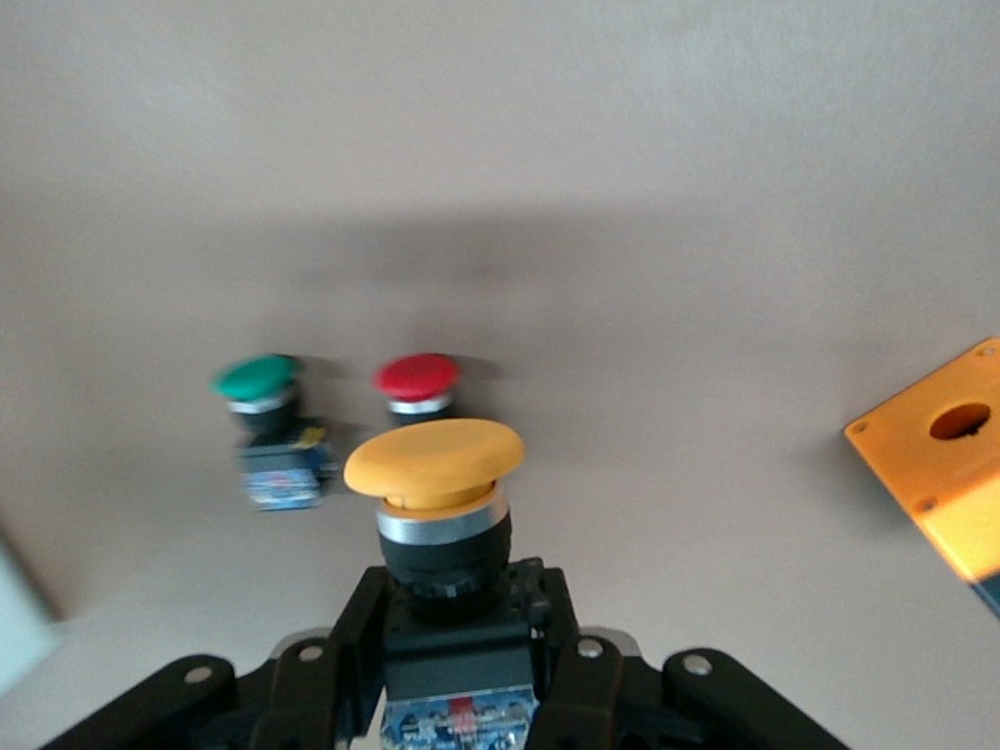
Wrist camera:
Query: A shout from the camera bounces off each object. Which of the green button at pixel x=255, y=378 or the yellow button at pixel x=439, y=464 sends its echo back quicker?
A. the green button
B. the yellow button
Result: B. the yellow button
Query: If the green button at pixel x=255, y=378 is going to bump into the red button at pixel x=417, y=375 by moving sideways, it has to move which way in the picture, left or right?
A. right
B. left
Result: A. right
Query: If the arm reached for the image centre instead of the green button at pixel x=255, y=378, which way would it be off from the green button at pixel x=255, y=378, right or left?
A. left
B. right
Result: B. right
